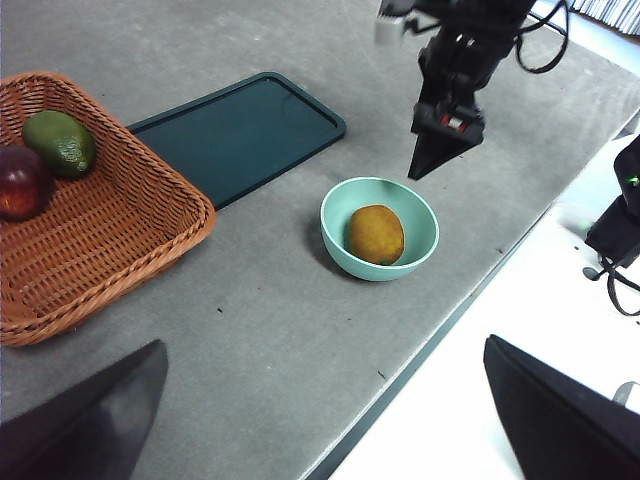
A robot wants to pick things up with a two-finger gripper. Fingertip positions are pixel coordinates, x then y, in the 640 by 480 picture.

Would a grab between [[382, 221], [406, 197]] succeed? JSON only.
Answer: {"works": true}

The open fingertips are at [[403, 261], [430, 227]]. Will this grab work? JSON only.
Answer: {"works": false, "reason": "slips"}

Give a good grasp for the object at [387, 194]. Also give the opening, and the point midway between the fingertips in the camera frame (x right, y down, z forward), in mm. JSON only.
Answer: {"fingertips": [[311, 211], [358, 229]], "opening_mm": 52, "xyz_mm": [8, -21, 476]}

